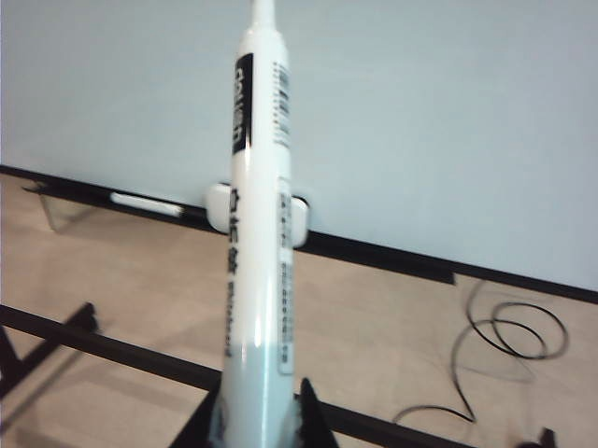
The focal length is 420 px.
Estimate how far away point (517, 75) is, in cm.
36.9
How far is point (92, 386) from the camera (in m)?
1.107
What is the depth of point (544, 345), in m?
1.258
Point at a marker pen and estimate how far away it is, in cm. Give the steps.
Position in the image: (261, 232)
Opposite edges: (230, 224), (291, 223)
Span in the image = sqrt((291 - 230)**2 + (224 - 223)**2) = 61 px
Physical span ~ 1.4 cm
Depth = focal length * physical span / span in the image = 420 * 1.4 / 61 = 9.6 cm
